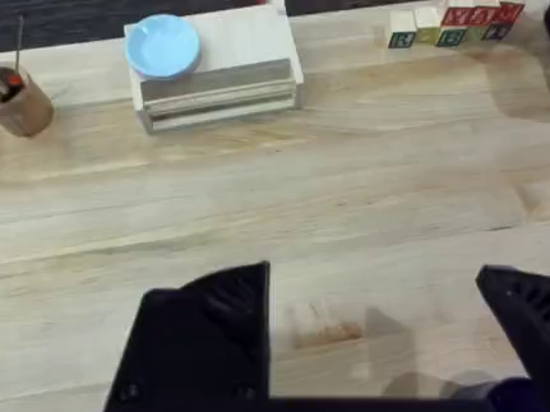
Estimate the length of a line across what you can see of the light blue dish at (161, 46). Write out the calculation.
Real span: about 8.2 cm
Opposite edges: (124, 47), (200, 47)
Span in pixels = 200 - 124 = 76 px
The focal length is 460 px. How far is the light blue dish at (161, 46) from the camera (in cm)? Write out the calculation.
Depth = focal length * real span / span in pixels = 460 * 8.2 / 76 = 49.6 cm
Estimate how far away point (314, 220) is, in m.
0.514
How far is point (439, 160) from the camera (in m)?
0.537
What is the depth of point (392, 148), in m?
0.541
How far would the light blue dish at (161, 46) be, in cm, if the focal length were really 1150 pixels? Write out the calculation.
Depth = focal length * real span / span in pixels = 1150 * 8.2 / 76 = 124.1 cm
